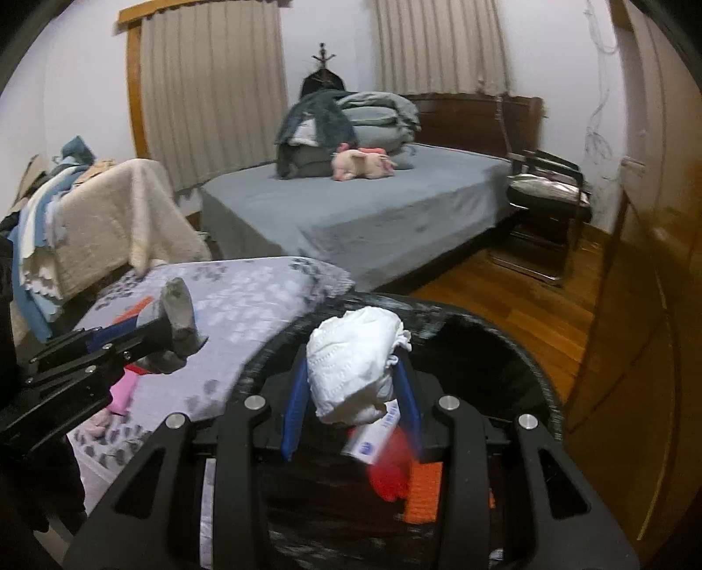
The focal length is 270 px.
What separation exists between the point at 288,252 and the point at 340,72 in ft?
9.60

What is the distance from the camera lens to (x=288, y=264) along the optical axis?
1.598ft

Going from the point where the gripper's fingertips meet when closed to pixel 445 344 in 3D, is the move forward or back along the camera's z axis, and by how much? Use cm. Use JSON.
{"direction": "forward", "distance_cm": 18.9}

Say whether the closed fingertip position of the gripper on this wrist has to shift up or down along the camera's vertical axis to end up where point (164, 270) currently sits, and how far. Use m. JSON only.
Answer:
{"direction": "up", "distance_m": 0.077}

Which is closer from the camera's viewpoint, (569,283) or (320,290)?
(320,290)

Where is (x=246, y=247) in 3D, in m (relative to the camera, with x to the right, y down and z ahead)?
(-0.443, -0.170, 1.062)

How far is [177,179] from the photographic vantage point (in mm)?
2007

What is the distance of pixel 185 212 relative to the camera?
2.24 metres

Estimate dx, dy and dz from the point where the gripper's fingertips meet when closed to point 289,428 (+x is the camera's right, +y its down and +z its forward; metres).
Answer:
(-0.020, 0.006, -0.057)

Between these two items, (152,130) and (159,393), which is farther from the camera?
(152,130)

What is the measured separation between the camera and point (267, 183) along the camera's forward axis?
4.745 ft

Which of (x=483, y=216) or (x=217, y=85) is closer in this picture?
(x=483, y=216)

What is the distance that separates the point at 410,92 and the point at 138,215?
2670 millimetres

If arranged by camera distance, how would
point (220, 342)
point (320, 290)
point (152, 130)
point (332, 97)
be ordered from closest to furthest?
point (220, 342)
point (320, 290)
point (332, 97)
point (152, 130)

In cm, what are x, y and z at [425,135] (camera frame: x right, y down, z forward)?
(72.3, -150.5, 229.7)

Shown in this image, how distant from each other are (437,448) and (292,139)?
5.122 feet

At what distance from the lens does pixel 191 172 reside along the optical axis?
2.06 metres

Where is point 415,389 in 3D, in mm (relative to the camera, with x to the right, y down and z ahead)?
(22, 35, 87)

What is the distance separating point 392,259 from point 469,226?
1.810 ft

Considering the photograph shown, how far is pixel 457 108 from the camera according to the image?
1.89 meters

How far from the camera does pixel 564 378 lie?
71.3cm

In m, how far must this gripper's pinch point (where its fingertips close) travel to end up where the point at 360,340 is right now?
0.03

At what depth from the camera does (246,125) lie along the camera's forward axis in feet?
7.15

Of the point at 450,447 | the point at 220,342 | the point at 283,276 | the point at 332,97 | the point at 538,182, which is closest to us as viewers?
the point at 450,447

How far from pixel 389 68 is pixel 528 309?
270.0 cm

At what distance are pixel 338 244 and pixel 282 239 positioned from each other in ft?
0.58

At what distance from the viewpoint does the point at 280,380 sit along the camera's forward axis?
0.09 metres
